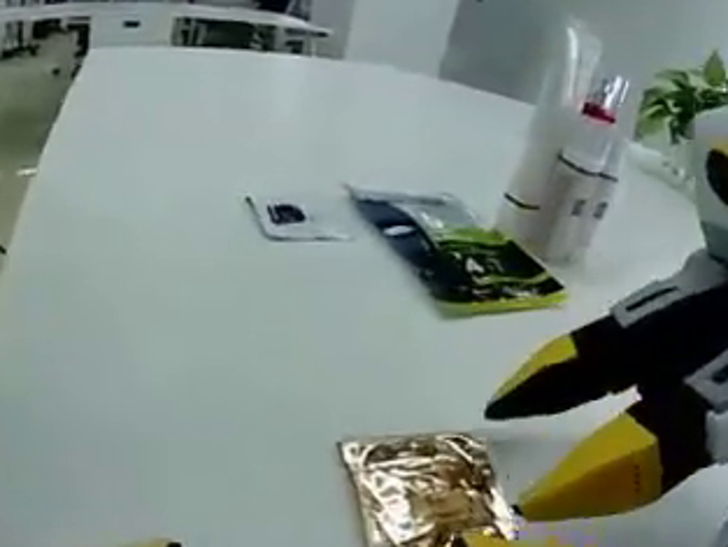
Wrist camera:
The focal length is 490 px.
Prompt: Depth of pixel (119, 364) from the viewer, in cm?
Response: 18.8 cm

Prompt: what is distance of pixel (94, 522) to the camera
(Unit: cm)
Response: 12.7 cm

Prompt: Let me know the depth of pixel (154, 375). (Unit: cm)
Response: 18.7 cm

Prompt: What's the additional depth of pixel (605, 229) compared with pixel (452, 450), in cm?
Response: 25.1 cm

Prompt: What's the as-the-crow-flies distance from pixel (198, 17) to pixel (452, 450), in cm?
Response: 237.8 cm

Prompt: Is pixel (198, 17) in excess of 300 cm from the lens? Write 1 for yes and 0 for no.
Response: 0

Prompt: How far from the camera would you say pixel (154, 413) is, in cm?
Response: 17.2 cm

